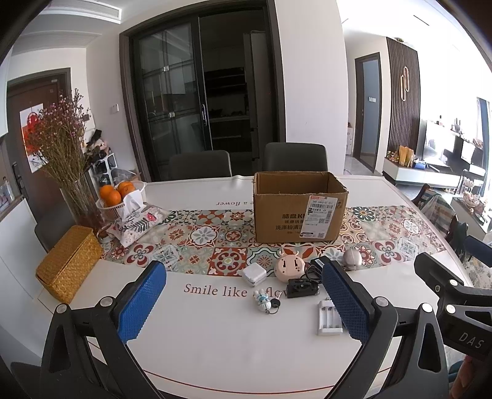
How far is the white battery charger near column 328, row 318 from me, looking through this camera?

Approximately 303 millimetres

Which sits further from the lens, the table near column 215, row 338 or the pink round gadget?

The pink round gadget

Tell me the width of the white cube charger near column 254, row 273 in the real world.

Approximately 48 millimetres

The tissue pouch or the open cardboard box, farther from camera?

The tissue pouch

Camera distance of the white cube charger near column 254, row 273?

Approximately 400 millimetres

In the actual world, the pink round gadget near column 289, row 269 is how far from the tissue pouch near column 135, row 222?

Approximately 496 millimetres

